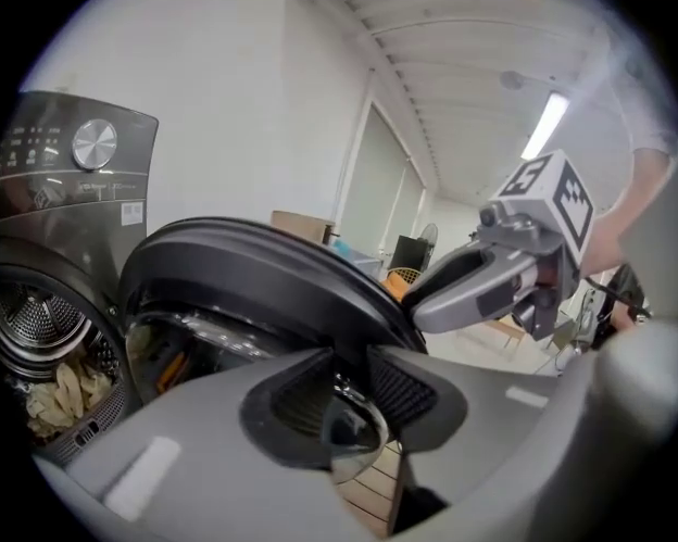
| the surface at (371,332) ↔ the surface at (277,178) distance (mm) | 1123 |
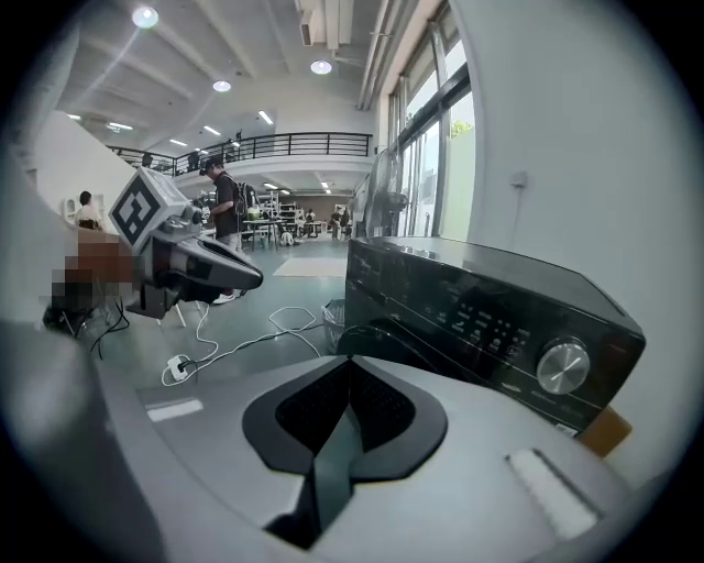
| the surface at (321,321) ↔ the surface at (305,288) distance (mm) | 711 |
